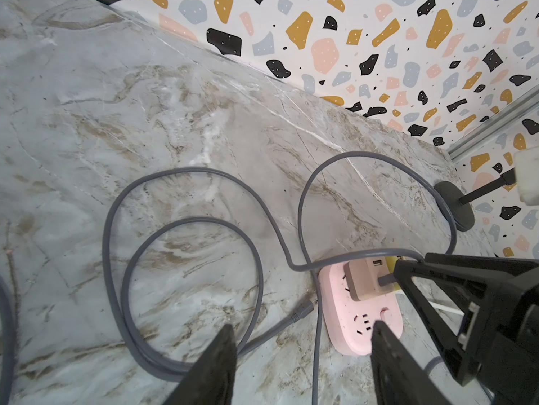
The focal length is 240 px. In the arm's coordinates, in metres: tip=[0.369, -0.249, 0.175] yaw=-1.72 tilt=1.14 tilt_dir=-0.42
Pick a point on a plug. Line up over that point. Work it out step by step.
Plug: pixel (365, 270)
Where the gripper would land: (210, 356)
Gap right in the image ≈ 0.131 m
Gap up in the image ≈ 0.071 m
Image right, in the arm's axes = (cos(yaw), sin(yaw)) = (cos(-1.72), sin(-1.72)) = (-0.149, -0.989)
Image up, in the arm's axes = (-sin(yaw), cos(yaw)) = (0.989, -0.149)
Move = gap right × image right + gap up × image up = 0.131 × (-0.149, -0.989) + 0.071 × (0.989, -0.149) = (0.051, -0.140) m
New position = tip + move = (0.369, -0.249) + (0.051, -0.140) = (0.420, -0.389) m
Distance to move = √(0.051² + (-0.140)²) = 0.149 m
Lined up to begin with (within 0.02 m)? 0.149 ≥ 0.02, so no
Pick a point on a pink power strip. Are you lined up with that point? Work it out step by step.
Pink power strip: pixel (351, 317)
Where the gripper would land: (210, 356)
Gap right in the image ≈ 0.135 m
Gap up in the image ≈ 0.035 m
Image right, in the arm's axes = (cos(yaw), sin(yaw)) = (cos(-1.72), sin(-1.72)) = (-0.149, -0.989)
Image up, in the arm's axes = (-sin(yaw), cos(yaw)) = (0.989, -0.149)
Move = gap right × image right + gap up × image up = 0.135 × (-0.149, -0.989) + 0.035 × (0.989, -0.149) = (0.014, -0.139) m
New position = tip + move = (0.369, -0.249) + (0.014, -0.139) = (0.383, -0.388) m
Distance to move = √(0.014² + (-0.139)²) = 0.140 m
Lined up (within 0.02 m)? 0.140 ≥ 0.02, so no
